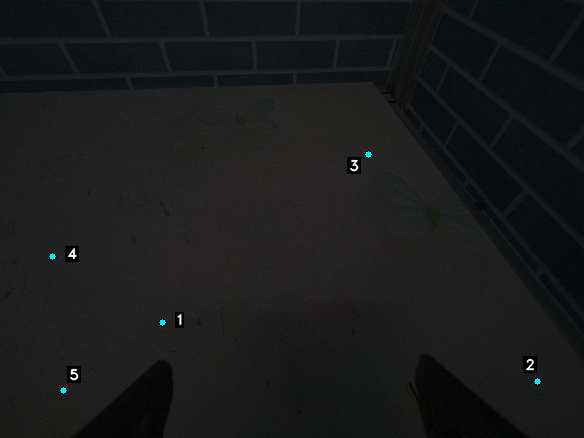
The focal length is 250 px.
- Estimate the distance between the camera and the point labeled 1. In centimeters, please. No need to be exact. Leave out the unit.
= 16
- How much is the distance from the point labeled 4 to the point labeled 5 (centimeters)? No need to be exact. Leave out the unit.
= 10
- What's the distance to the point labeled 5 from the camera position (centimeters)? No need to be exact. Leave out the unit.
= 13
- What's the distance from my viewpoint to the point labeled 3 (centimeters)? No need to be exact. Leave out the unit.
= 28
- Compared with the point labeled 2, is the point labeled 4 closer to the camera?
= No
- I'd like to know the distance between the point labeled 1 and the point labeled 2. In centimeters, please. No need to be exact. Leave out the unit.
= 24
